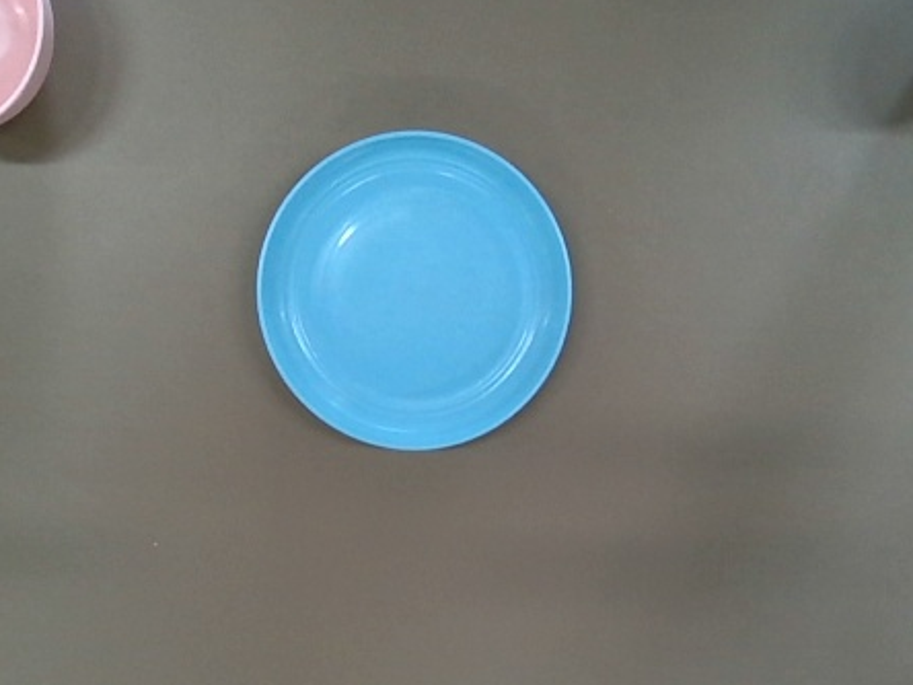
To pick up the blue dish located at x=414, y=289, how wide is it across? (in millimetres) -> 201 mm
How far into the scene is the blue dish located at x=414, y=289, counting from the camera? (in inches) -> 20.6 in
